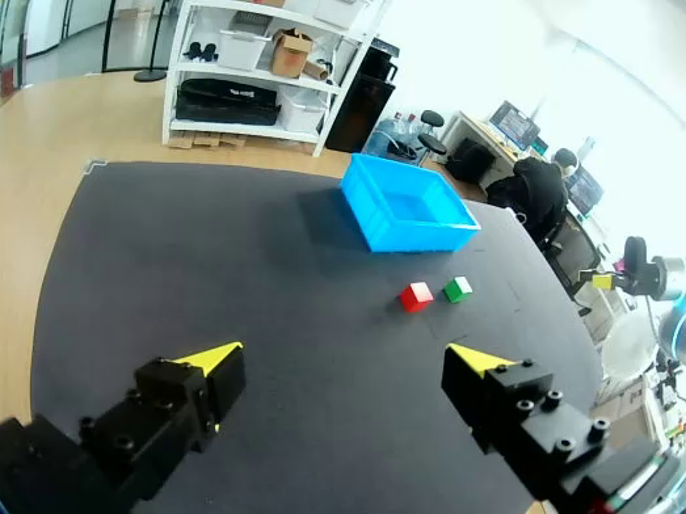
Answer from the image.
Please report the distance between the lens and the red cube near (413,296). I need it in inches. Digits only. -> 14.1
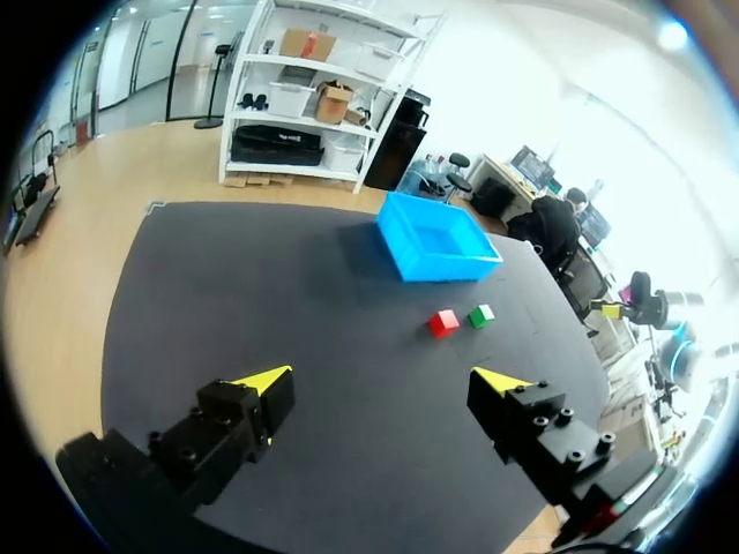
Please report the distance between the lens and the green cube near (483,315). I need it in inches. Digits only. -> 15.5
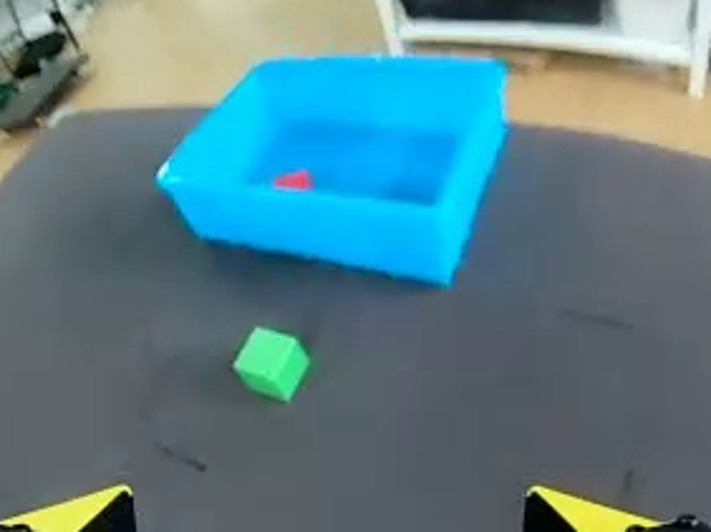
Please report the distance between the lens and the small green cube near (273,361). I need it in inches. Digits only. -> 12.1
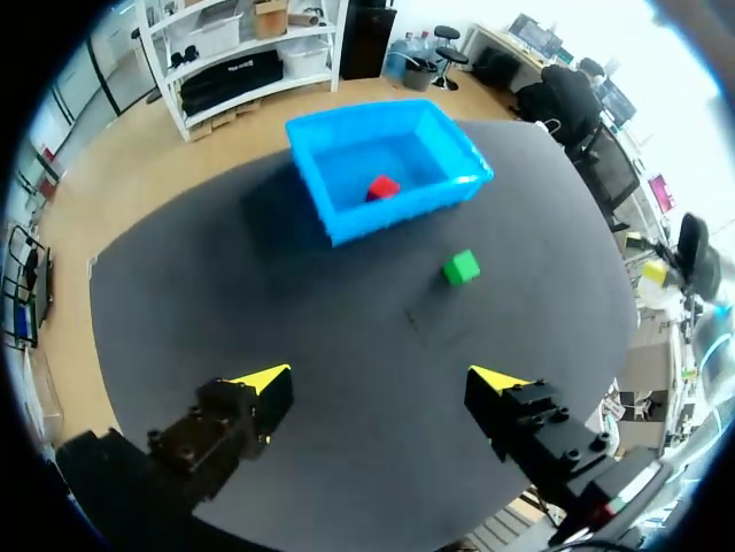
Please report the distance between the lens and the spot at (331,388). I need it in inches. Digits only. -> 9.4
